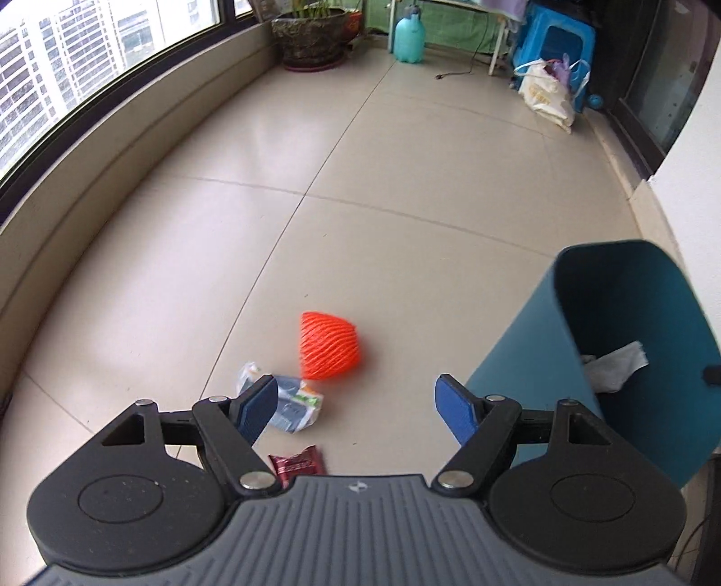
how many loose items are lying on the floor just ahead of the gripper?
There are three loose items on the floor ahead of the gripper.
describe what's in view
A black gripper points at a few colorful wrapper-like pieces on a beige tiled floor, with a teal bin holding something white on the right and a window, potted plant, teal bottle and blue stool further back.
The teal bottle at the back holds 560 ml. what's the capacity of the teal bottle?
The teal bottle holds 560 ml.
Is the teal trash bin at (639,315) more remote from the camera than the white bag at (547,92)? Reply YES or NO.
NO
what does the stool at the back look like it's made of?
Blue plastic
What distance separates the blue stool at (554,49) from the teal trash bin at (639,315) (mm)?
1281 mm
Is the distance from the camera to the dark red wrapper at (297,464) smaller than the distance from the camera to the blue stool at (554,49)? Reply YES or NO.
YES
